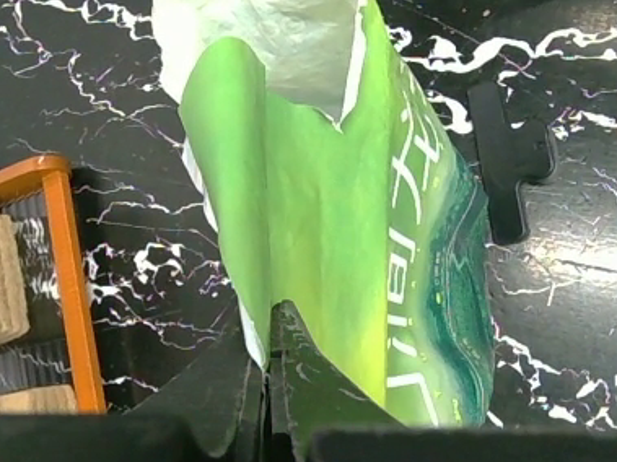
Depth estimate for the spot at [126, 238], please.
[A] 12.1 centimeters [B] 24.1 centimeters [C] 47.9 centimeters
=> C
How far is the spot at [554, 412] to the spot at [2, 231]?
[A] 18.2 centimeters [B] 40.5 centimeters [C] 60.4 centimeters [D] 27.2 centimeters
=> B
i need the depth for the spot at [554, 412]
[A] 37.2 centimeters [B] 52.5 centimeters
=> A
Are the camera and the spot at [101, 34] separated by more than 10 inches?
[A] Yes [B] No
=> A
